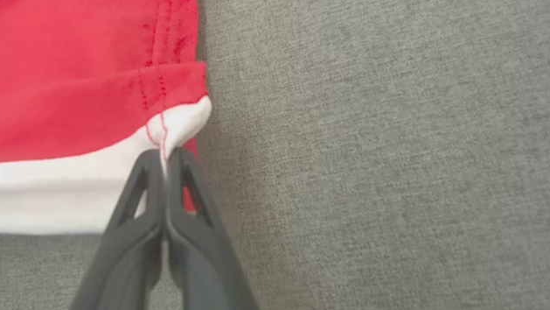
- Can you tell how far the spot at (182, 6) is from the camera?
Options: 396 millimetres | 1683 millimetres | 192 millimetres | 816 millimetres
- 192 millimetres
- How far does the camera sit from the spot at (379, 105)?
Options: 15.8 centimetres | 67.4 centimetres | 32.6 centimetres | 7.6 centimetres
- 15.8 centimetres
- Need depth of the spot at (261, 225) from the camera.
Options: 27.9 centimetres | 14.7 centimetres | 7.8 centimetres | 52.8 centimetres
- 14.7 centimetres
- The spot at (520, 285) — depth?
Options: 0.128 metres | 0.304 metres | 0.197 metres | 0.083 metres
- 0.128 metres
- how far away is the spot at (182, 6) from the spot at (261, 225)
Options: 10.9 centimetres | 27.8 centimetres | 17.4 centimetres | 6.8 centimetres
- 10.9 centimetres
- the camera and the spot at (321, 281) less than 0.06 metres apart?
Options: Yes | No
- No
